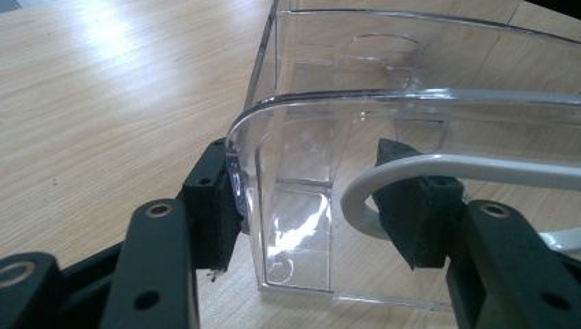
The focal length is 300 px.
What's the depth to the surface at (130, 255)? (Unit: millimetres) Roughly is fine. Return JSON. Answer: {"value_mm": 60}
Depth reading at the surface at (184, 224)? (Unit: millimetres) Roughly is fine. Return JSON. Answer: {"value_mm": 70}
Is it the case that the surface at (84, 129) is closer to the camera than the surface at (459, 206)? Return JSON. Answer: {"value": false}
